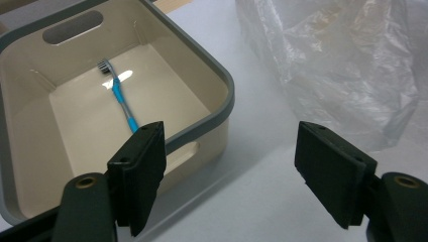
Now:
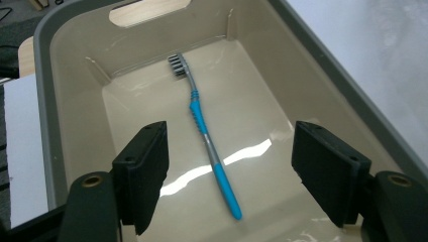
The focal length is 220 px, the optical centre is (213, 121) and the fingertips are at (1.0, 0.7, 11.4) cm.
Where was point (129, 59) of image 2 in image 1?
[68, 70]
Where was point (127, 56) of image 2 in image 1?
[65, 67]
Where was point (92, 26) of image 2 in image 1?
[31, 46]
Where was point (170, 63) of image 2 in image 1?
[99, 67]
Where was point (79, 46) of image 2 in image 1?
[23, 62]
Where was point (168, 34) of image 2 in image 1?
[93, 46]
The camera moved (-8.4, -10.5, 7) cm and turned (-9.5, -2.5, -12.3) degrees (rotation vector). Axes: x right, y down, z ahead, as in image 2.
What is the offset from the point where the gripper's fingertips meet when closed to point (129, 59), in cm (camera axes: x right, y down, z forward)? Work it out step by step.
Same point in image 1: (68, 70)
Lens distortion: small
Without the rotation = (68, 70) rotated by (9.5, 2.5, 12.3) degrees = (91, 1)
Disparity in y = 1 - 59 = -58 px
Pixels from centre = 1 - 121 = -120 px
Depth = (focal length · move down - pixels from centre · move ahead) / disparity = (220 · (-10.5) - (-120) · 7) / (-58) = (-2310 - (-840)) / (-58) = -1470 / (-58) = 25.3 cm
Right of the camera = (x - centre x) · depth / focal length = (129 - 213) · 25.3 / 220 = -9.7 cm
Down from the camera = (y - centre y) · depth / focal length = (59 - 121) · 25.3 / 220 = -7.1 cm
Offset = (right, down, depth) - fingertips = (-9.7, -7.1, 25.3) - (1.0, 0.7, 11.4) = (-10.7, -7.8, 13.9) cm
Is that point where the fingertips would close? no
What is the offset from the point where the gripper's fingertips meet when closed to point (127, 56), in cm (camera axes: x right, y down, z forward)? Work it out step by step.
Same point in image 1: (65, 67)
Lens distortion: small
Without the rotation = (65, 67) rotated by (9.5, 2.5, 12.3) degrees = (88, -3)
Disparity in y = -3 - 56 = -59 px
Pixels from centre = -3 - 121 = -124 px
Depth = (focal length · move down - pixels from centre · move ahead) / disparity = (220 · (-10.5) - (-124) · 7) / (-59) = (-2310 - (-868)) / (-59) = -1442 / (-59) = 24.4 cm
Right of the camera = (x - centre x) · depth / focal length = (127 - 213) · 24.4 / 220 = -9.5 cm
Down from the camera = (y - centre y) · depth / focal length = (56 - 121) · 24.4 / 220 = -7.2 cm
Offset = (right, down, depth) - fingertips = (-9.5, -7.2, 24.4) - (1.0, 0.7, 11.4) = (-10.5, -7.9, 13.0) cm
Is that point where the fingertips would close? no
